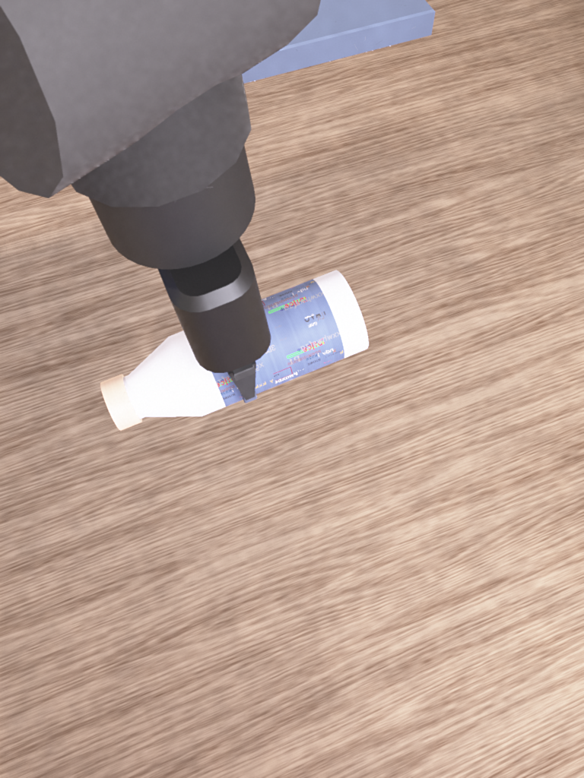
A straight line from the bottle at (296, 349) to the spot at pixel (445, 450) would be 966 mm long.
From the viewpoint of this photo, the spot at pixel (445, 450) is 1369 mm away.
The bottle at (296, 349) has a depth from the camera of 448 mm.
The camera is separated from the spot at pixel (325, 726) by 1129 mm.
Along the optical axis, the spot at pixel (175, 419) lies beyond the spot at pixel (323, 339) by 948 mm.
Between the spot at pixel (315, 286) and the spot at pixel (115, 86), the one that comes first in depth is the spot at pixel (115, 86).
